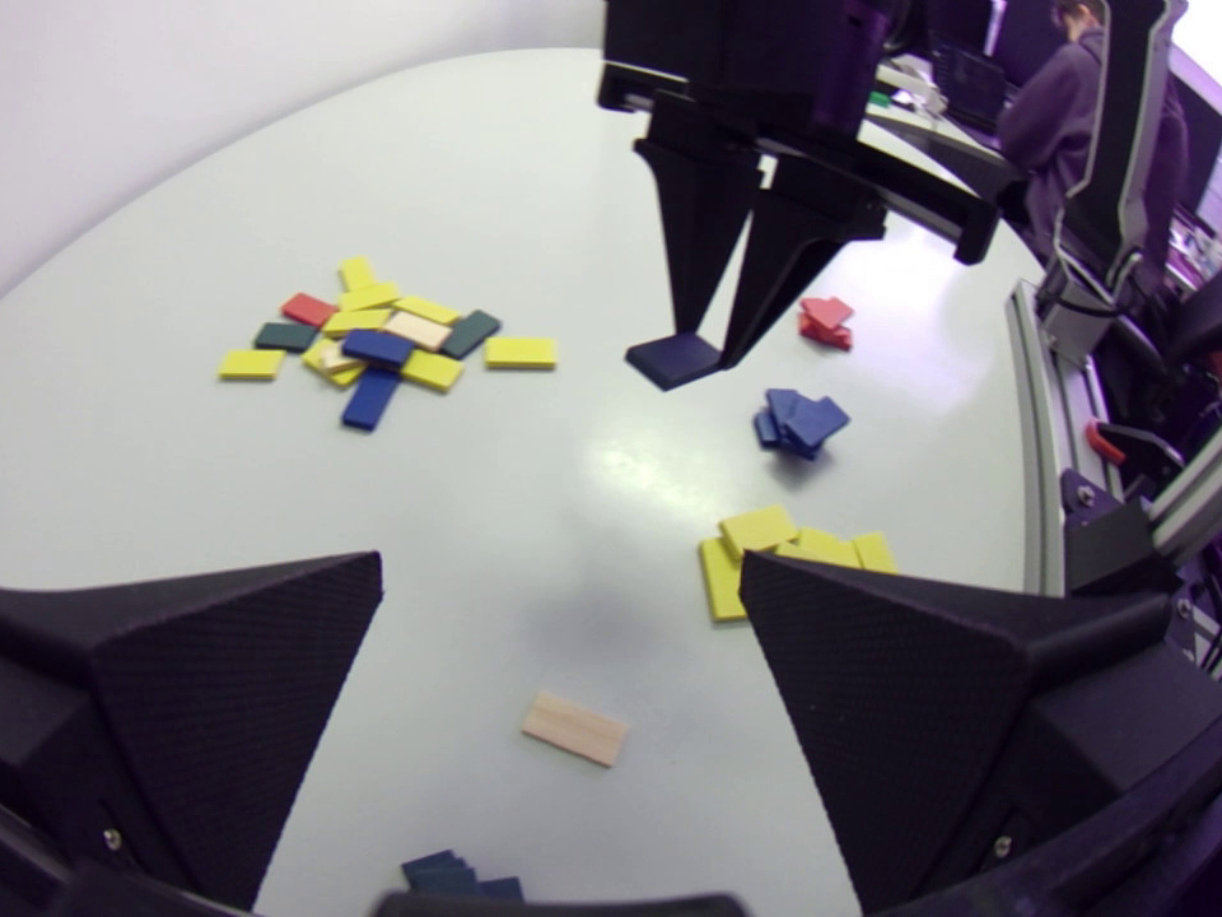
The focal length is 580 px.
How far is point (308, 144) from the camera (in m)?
0.566
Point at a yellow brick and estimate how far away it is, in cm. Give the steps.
Pixel: (511, 352)
Endpoints: (485, 353), (555, 353)
Apparent size = 555 - 485 = 70 px
Actual size: about 4.2 cm
Depth = focal length * actual size / apparent size = 580 * 4.2 / 70 = 34.8 cm
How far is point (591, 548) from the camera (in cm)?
27.1
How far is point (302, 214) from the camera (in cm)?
46.1
